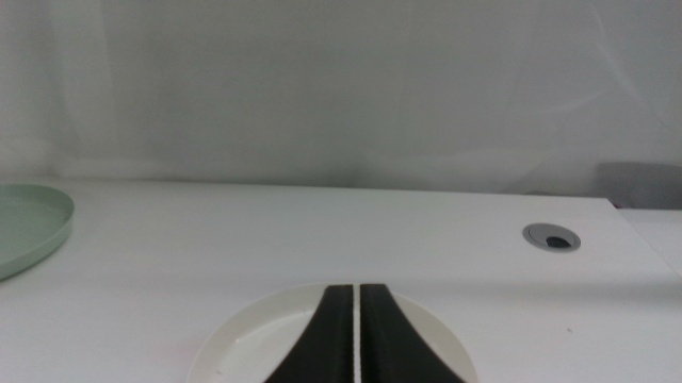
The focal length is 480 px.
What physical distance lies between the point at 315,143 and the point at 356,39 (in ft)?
0.441

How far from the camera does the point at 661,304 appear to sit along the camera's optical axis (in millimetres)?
415

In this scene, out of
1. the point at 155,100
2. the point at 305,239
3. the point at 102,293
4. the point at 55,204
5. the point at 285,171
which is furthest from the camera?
the point at 285,171

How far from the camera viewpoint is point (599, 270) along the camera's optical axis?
460 millimetres

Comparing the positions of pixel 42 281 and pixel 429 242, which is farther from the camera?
pixel 429 242

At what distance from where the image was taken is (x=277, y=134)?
0.599 meters

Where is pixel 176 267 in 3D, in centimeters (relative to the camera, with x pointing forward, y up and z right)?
(44.5, -6.8, -14.5)

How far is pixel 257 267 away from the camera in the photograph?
0.448 metres

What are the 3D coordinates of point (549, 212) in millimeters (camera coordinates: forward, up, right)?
(570, -21, 254)

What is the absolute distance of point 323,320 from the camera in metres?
0.095

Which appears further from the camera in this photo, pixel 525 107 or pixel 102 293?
pixel 525 107

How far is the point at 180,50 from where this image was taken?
1.793ft

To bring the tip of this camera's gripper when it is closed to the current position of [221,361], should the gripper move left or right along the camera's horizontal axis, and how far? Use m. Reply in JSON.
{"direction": "left", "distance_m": 0.086}

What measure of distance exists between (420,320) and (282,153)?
315mm

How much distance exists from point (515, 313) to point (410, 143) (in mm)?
273

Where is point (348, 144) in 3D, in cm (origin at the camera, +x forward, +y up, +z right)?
(60.9, 6.4, 1.9)

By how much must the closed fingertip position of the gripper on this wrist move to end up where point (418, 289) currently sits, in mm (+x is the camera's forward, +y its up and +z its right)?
(303, -52, 66)

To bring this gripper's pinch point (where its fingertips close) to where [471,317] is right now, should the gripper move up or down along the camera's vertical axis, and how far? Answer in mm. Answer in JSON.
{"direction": "down", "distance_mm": 68}

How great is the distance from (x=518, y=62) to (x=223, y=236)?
39.5 cm

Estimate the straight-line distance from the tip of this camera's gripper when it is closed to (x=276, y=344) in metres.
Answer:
0.250

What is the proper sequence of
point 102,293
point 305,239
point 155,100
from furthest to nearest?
point 155,100 > point 305,239 > point 102,293

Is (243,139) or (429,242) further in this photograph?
(243,139)

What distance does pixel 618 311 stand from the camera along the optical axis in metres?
0.405

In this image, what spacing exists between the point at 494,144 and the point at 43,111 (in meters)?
0.556

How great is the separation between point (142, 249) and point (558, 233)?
0.433m

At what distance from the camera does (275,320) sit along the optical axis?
374mm

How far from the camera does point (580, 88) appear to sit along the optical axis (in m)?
0.592
